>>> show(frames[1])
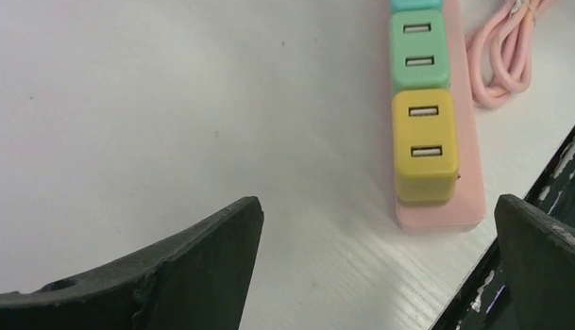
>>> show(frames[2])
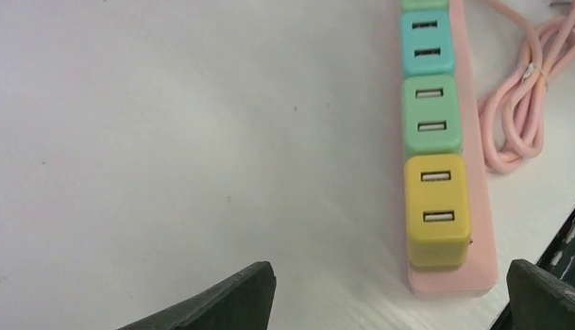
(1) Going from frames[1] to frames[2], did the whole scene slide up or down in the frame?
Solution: down
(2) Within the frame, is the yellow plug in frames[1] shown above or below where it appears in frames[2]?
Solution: above
